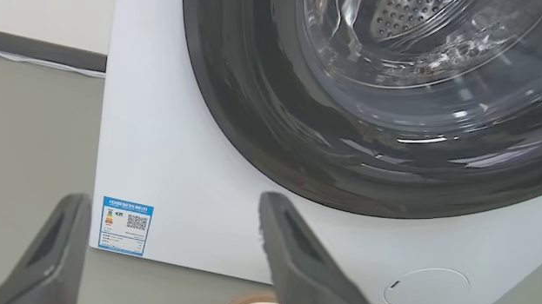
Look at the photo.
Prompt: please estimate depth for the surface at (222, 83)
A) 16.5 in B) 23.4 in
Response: A

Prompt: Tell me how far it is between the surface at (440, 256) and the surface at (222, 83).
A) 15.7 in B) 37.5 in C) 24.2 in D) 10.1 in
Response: A

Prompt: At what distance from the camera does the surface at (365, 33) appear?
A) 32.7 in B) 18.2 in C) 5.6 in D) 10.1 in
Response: B

